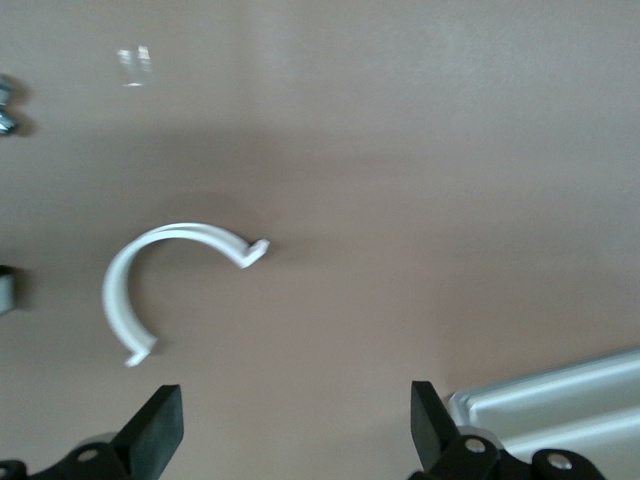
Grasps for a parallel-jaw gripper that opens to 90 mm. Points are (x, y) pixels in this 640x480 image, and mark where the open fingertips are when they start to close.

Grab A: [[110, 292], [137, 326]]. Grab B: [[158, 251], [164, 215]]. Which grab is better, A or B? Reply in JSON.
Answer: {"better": "B", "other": "too_narrow"}

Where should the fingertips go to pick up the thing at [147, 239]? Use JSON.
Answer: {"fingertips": [[123, 234], [147, 256]]}

